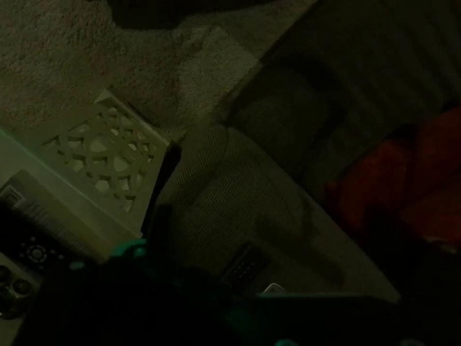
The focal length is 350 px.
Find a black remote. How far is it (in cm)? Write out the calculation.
Position in the image: (245, 266)
Edges: (232, 258), (255, 277)
Apparent span = √((255 − 232)² + (277 − 258)²) = 30 px
Physical span ≈ 5.2 cm
Depth = focal length × physical span ÷ apparent span = 350 × 5.2 ÷ 30 = 60.7 cm
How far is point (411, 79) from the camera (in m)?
0.813
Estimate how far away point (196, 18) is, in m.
1.137
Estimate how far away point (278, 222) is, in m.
0.664
